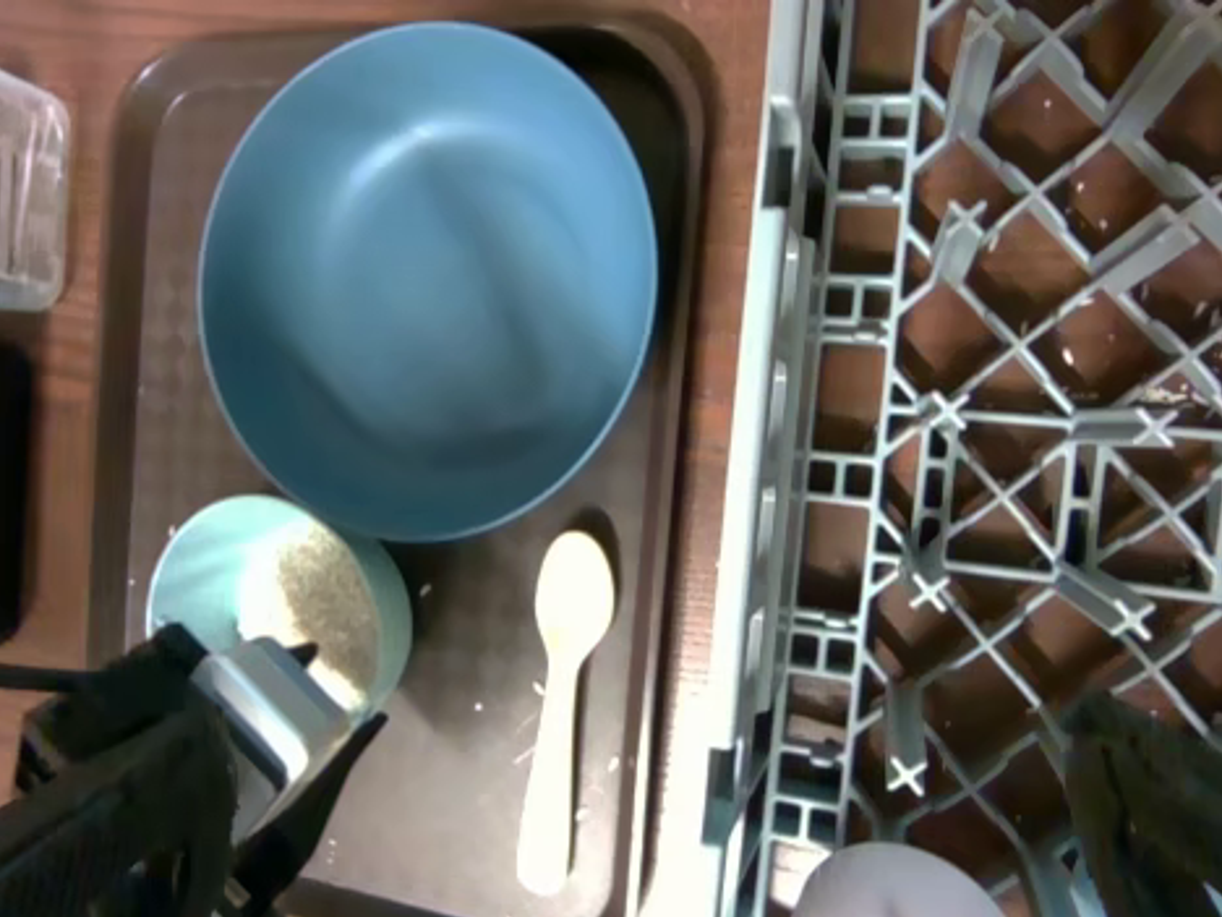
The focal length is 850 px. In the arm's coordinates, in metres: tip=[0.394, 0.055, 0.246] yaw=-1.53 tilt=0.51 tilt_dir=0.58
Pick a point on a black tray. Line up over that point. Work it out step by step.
Black tray: at (408, 876)
Going straight down, the gripper lands at: (810, 558)
Offset right in the picture ≈ -0.182 m
Offset up in the picture ≈ -0.155 m
Picture right, in the arm's axes = (cos(yaw), sin(yaw)) = (cos(-1.53), sin(-1.53)) = (0.041, -0.999)
Picture up, in the arm's axes = (-sin(yaw), cos(yaw)) = (0.999, 0.041)
Move = offset right × picture right + offset up × picture up = -0.182 × (0.041, -0.999) + (-0.155) × (0.999, 0.041) = (-0.162, 0.175) m
Target = tip + move = (0.394, 0.055) + (-0.162, 0.175) = (0.232, 0.230) m
Length of the move = √((-0.162)² + 0.175²) = 0.238 m
Lined up already (within 0.02 m)? 0.238 ≥ 0.02, so no
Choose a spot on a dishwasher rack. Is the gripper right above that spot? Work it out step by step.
Dishwasher rack: at (1103, 445)
Going straight down, the gripper lands at: (810, 558)
Offset right in the picture ≈ 0.101 m
Offset up in the picture ≈ 0.044 m
Picture right, in the arm's axes = (cos(yaw), sin(yaw)) = (cos(-1.53), sin(-1.53)) = (0.041, -0.999)
Picture up, in the arm's axes = (-sin(yaw), cos(yaw)) = (0.999, 0.041)
Move = offset right × picture right + offset up × picture up = 0.101 × (0.041, -0.999) + 0.044 × (0.999, 0.041) = (0.048, -0.099) m
Target = tip + move = (0.394, 0.055) + (0.048, -0.099) = (0.442, -0.044) m
Length of the move = √(0.048² + (-0.099)²) = 0.110 m
Lined up (within 0.02 m)? 0.110 ≥ 0.02, so no
